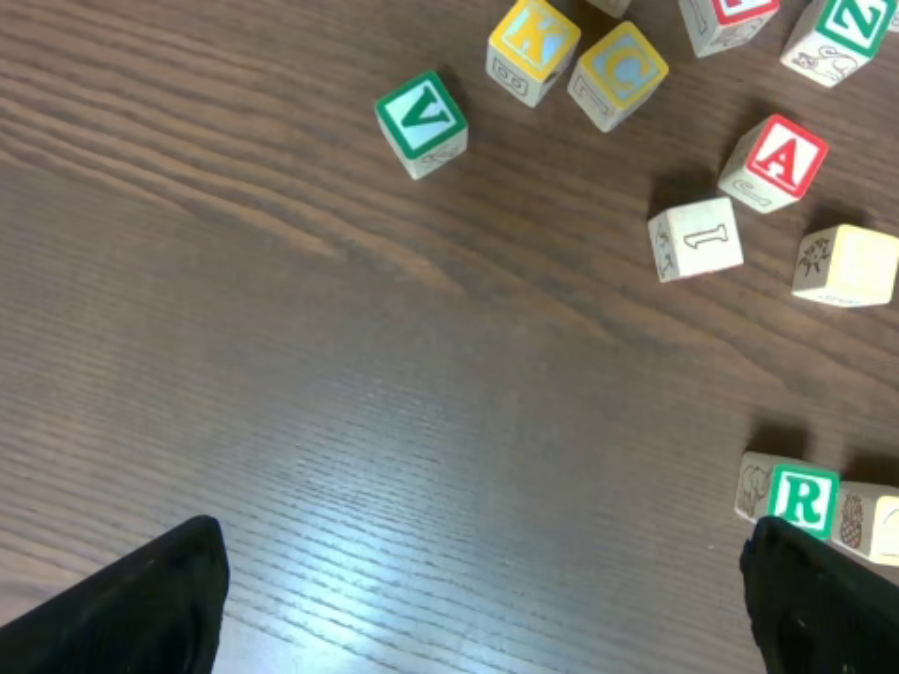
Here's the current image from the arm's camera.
Input: If you listed the objects in the order a Hebrew reader scans a line, which comes first, the pale block @ [693, 231] or the cube @ [847, 261]?
[A] the pale block [B] the cube
Output: B
Input: From the camera's view, which side of the pale block @ [693, 231] should you push, right or left, to slide it toward the cube @ [847, 261]?
[A] left [B] right
Output: A
